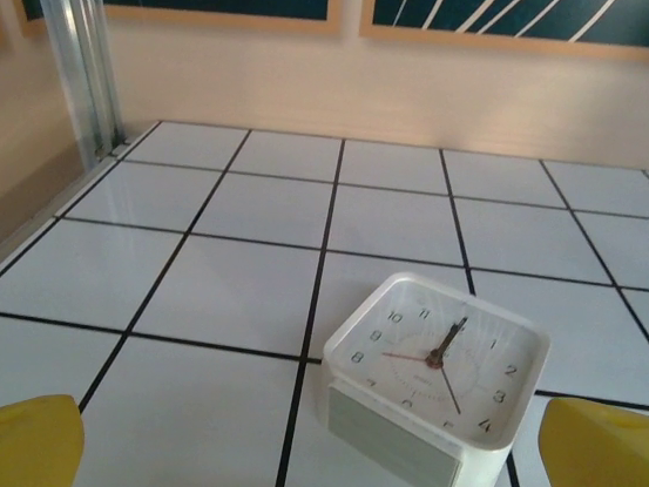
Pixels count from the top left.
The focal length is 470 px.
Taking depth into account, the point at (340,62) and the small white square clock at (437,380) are 34.1 centimeters apart.
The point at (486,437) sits 18.2 centimeters from the camera.
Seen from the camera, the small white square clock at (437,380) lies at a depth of 20.4 centimeters.
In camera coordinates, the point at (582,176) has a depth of 45.7 centimeters.
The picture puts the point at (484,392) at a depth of 19.9 centimeters.
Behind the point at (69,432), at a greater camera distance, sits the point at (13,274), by 19.9 centimeters.
